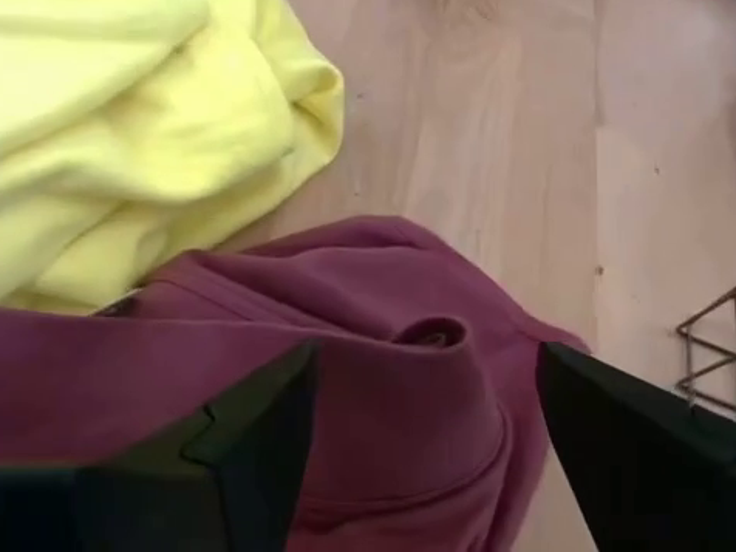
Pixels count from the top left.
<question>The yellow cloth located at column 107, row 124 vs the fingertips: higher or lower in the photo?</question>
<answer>The yellow cloth located at column 107, row 124 is higher in the photo.</answer>
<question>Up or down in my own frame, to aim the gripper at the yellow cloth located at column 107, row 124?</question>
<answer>The gripper should go up.</answer>
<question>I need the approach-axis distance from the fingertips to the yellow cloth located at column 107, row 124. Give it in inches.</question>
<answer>Around 1.8 in forward.</answer>
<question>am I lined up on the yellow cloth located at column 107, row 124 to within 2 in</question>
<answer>No.</answer>
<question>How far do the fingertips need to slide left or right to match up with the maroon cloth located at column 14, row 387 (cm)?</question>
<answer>From here, 8.7 cm to the left.</answer>
